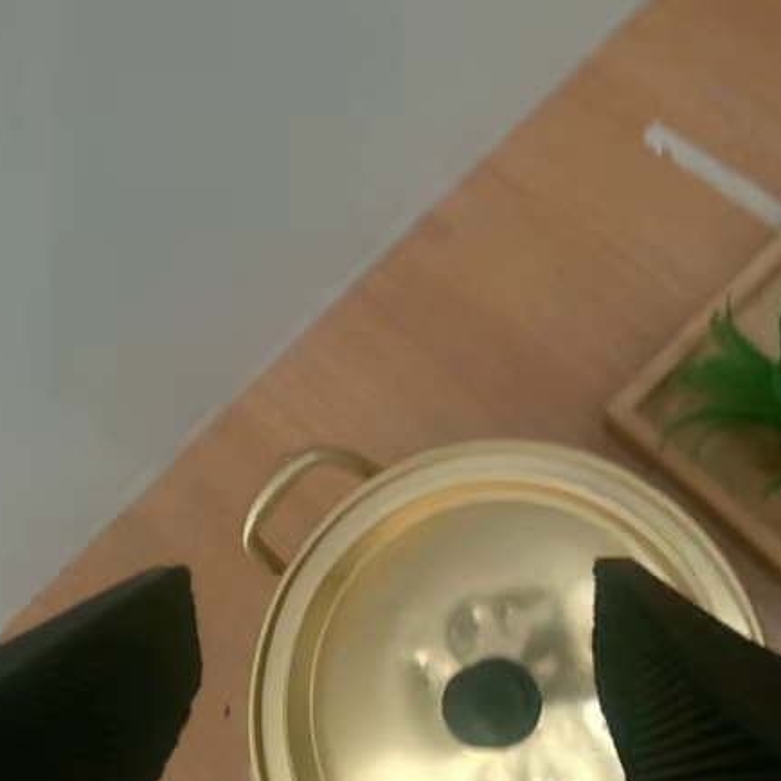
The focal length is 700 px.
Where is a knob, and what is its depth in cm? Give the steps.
Location: (493, 704)
Edge pixels: (492, 657), (492, 747)
Size in pixels = 747 - 657 = 90 px
Real size ~ 2.5 cm
Depth = focal length * real size / size in pixels = 700 * 2.5 / 90 = 19.4 cm
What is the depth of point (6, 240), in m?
0.213
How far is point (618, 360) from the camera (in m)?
0.322
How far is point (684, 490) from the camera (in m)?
0.287
